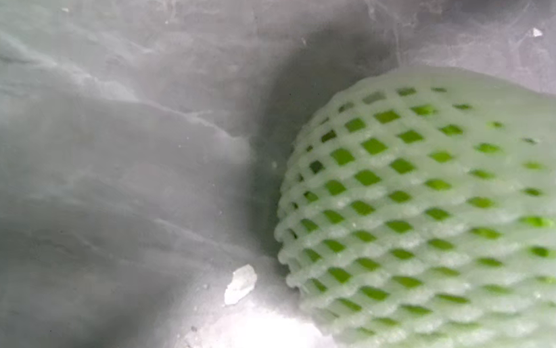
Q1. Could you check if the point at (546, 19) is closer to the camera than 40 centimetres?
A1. Yes.

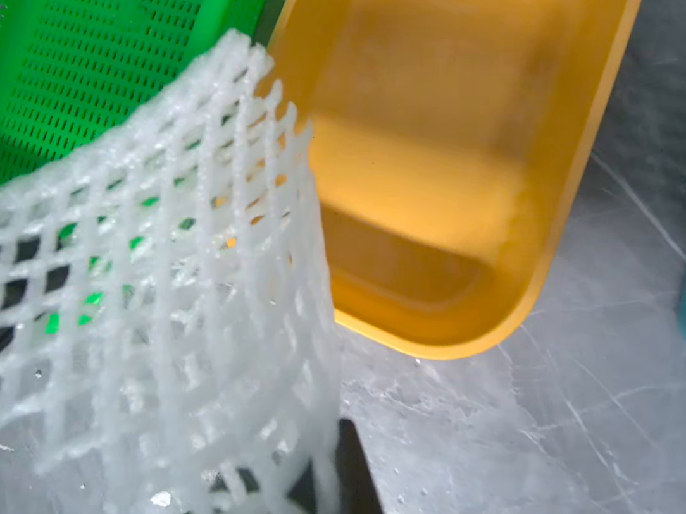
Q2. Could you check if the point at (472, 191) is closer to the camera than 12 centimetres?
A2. No.

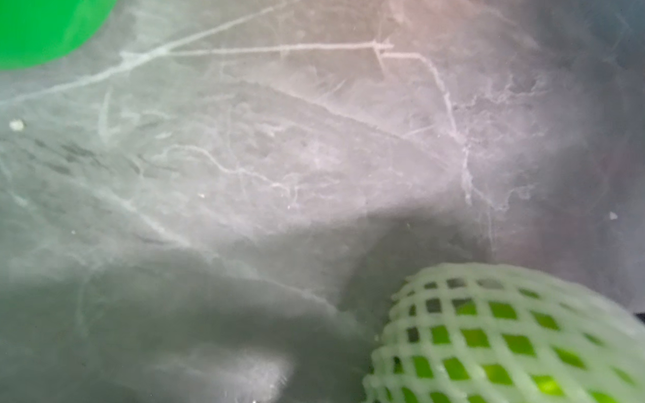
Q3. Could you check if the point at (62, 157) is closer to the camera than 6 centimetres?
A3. No.

